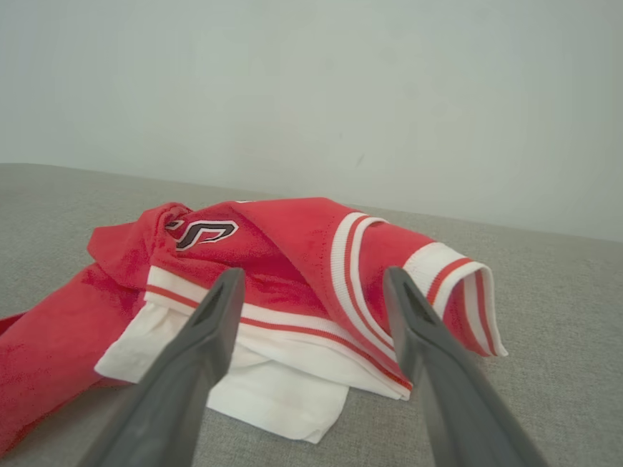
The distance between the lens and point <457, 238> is 33.1cm.
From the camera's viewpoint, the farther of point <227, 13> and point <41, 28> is point <41, 28>.
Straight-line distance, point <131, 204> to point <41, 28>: 43.0cm.
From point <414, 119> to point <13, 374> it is 46.9cm.
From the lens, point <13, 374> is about 15.4cm away.
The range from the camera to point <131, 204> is 37.1cm.
